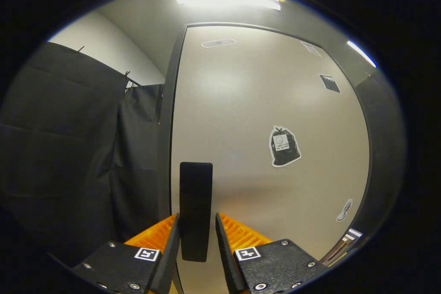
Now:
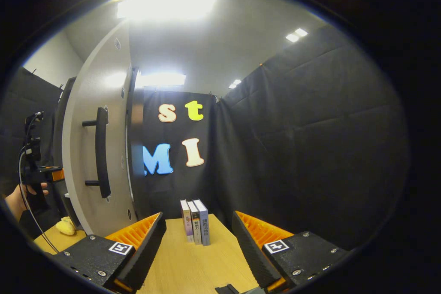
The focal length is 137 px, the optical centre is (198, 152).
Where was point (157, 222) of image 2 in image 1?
on the gripper
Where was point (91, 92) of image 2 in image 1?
moved
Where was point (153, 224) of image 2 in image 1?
on the gripper
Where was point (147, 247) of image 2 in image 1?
on the gripper
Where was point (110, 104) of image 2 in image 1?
moved
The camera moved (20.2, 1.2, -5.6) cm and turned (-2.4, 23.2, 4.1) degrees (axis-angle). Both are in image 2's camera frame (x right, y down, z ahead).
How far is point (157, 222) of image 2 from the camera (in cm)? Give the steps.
Match in image 1: it moves with the camera, so can't triangulate
Depth by eye ~ 10.7 cm
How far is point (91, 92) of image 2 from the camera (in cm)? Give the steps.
Match in image 1: it moved, so can't triangulate
Depth by eye ~ 6.2 cm
